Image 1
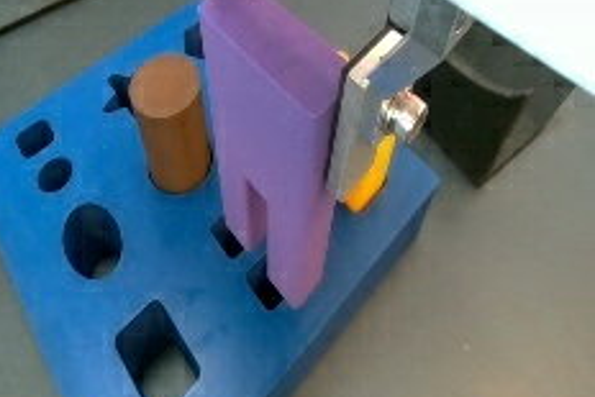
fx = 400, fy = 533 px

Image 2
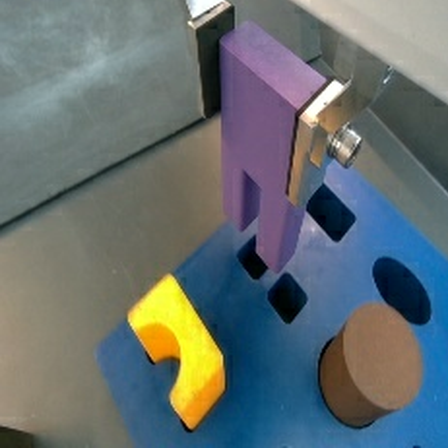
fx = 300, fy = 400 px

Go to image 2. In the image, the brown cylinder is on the right.
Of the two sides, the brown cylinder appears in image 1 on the left.
